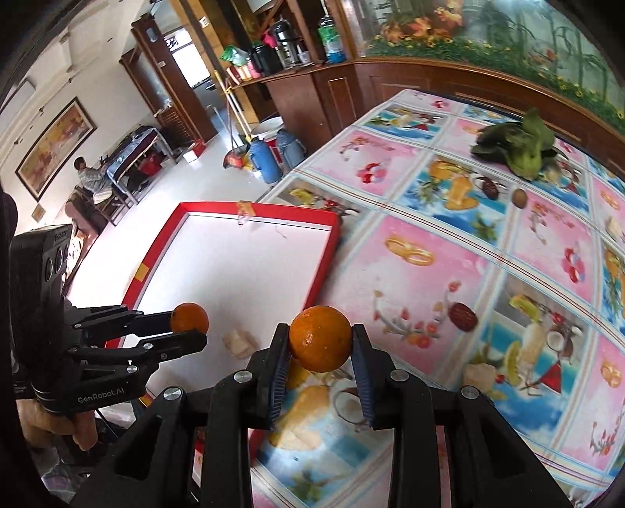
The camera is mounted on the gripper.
Judge whether the surface at column 249, row 134 lies more than 80 centimetres away from the camera. (Y/N) Answer: Y
checking depth order, the surface at column 177, row 326 or the surface at column 399, row 279 nearer the camera? Answer: The surface at column 177, row 326
Checking: how far is the surface at column 177, row 326 from the surface at column 472, row 138? Answer: 47.2 centimetres
